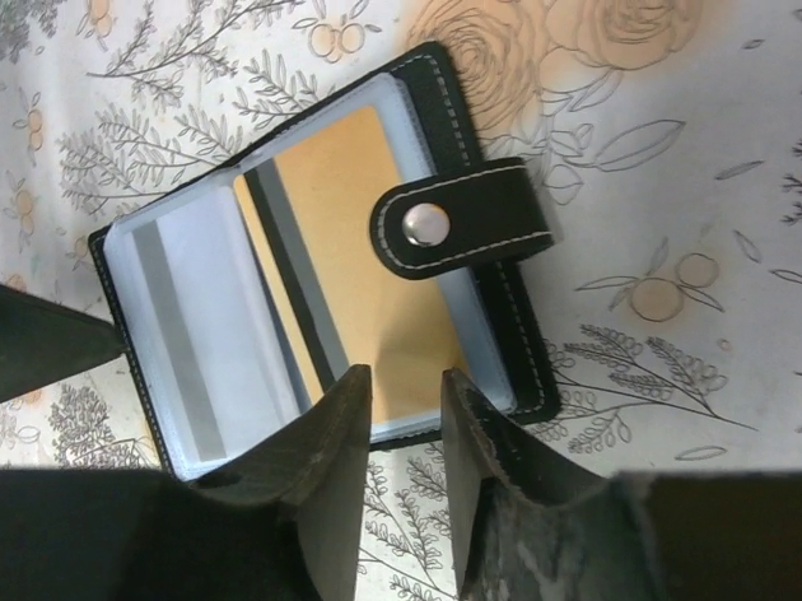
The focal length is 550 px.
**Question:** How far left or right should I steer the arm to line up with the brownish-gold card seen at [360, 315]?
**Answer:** Left 1.3 centimeters.

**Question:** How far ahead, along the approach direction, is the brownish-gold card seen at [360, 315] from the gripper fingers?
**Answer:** 2.1 centimeters.

